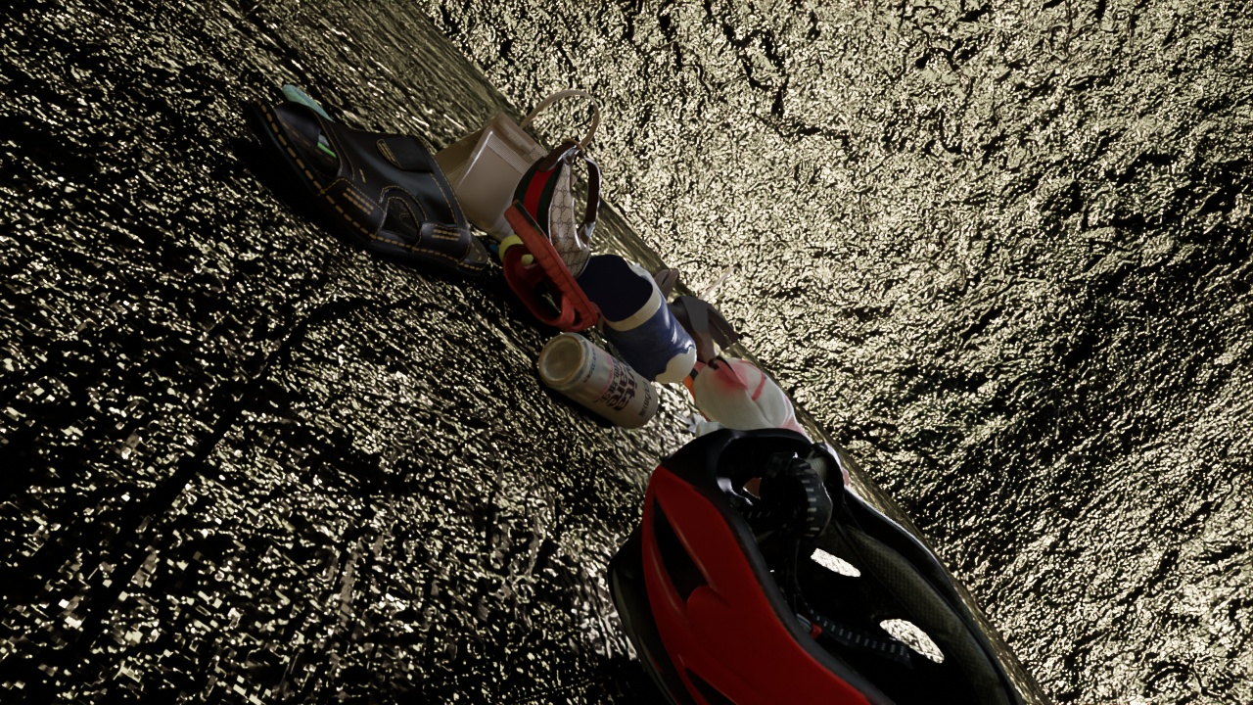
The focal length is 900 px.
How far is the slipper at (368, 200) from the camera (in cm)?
71.1
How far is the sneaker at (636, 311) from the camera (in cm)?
108.1
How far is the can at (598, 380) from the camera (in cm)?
83.3
